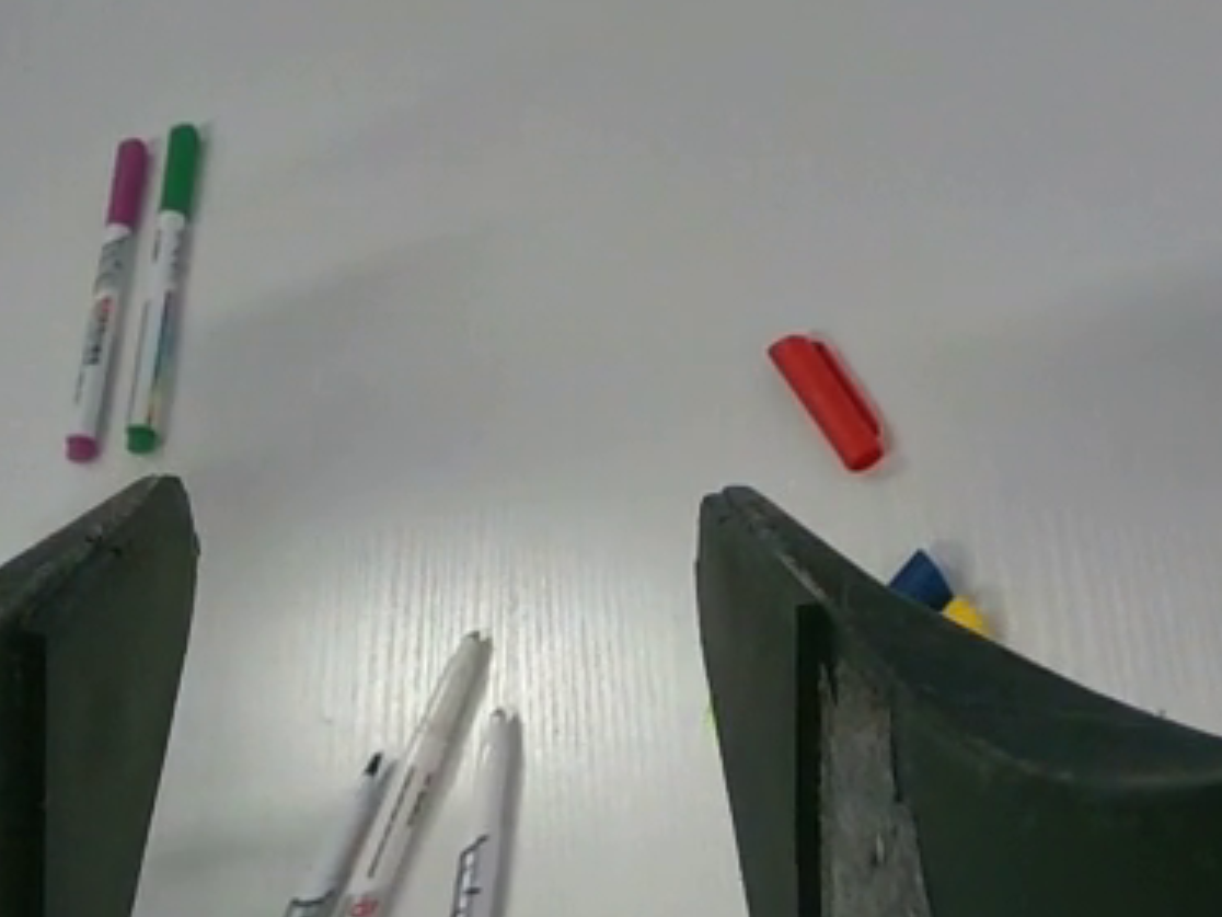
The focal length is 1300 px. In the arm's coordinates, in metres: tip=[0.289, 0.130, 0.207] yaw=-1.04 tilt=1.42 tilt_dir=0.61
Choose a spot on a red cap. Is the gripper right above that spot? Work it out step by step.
Red cap: pixel (822, 382)
Where the gripper would land: (889, 795)
Gap right in the image ≈ -0.001 m
Gap up in the image ≈ 0.104 m
Image right, in the arm's axes = (cos(yaw), sin(yaw)) = (cos(-1.04), sin(-1.04)) = (0.506, -0.862)
Image up, in the arm's axes = (-sin(yaw), cos(yaw)) = (0.862, 0.506)
Move = gap right × image right + gap up × image up = -0.001 × (0.506, -0.862) + 0.104 × (0.862, 0.506) = (0.089, 0.053) m
Target = tip + move = (0.289, 0.130) + (0.089, 0.053) = (0.378, 0.183) m
Length of the move = √(0.089² + 0.053²) = 0.104 m
Lined up (within 0.02 m)? 0.104 ≥ 0.02, so no
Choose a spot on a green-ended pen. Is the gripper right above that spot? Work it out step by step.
Green-ended pen: pixel (182, 159)
Where the gripper would land: (889, 795)
Gap right in the image ≈ -0.237 m
Gap up in the image ≈ 0.262 m
Image right, in the arm's axes = (cos(yaw), sin(yaw)) = (cos(-1.04), sin(-1.04)) = (0.506, -0.862)
Image up, in the arm's axes = (-sin(yaw), cos(yaw)) = (0.862, 0.506)
Move = gap right × image right + gap up × image up = -0.237 × (0.506, -0.862) + 0.262 × (0.862, 0.506) = (0.106, 0.337) m
Target = tip + move = (0.289, 0.130) + (0.106, 0.337) = (0.395, 0.467) m
Length of the move = √(0.106² + 0.337²) = 0.353 m
Lined up (within 0.02 m)? 0.353 ≥ 0.02, so no
